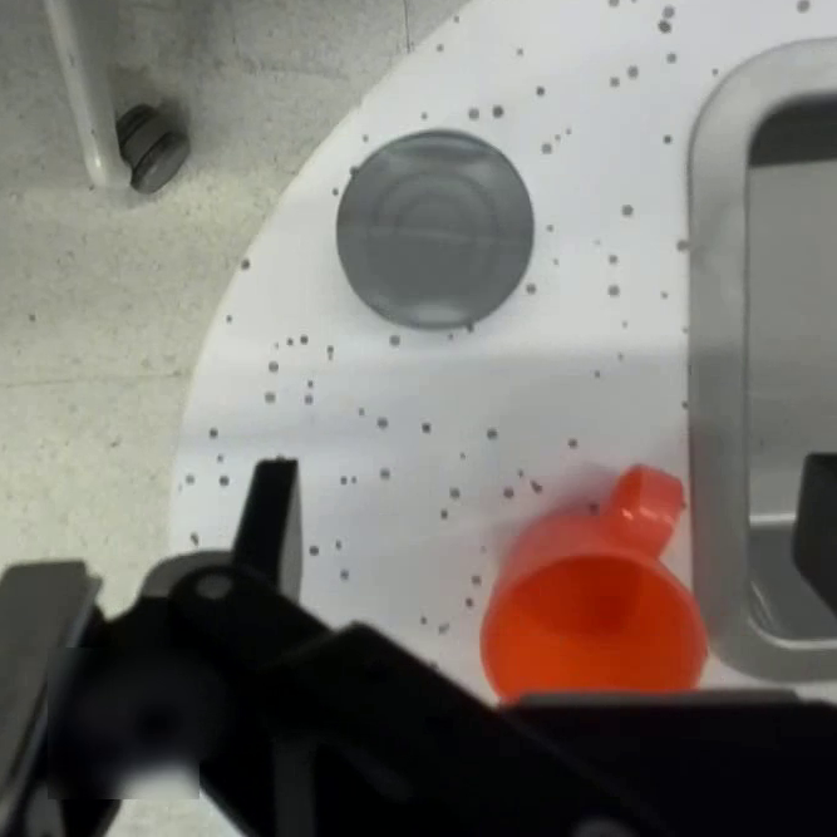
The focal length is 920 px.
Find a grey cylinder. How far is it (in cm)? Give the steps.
Pixel: (436, 229)
Edges: (335, 229), (533, 229)
Size in the image = 533 − 335 = 198 px
Real size ≈ 5.4 cm
Distance from the camera = focal length × real size / size in the image = 920 × 5.4 / 198 = 25.1 cm
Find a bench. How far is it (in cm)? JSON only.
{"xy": [500, 374], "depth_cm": 26.6}
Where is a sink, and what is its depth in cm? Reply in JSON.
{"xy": [719, 374], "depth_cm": 25.4}
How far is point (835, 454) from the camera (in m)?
0.155
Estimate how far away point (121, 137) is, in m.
0.748
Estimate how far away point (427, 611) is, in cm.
28.4
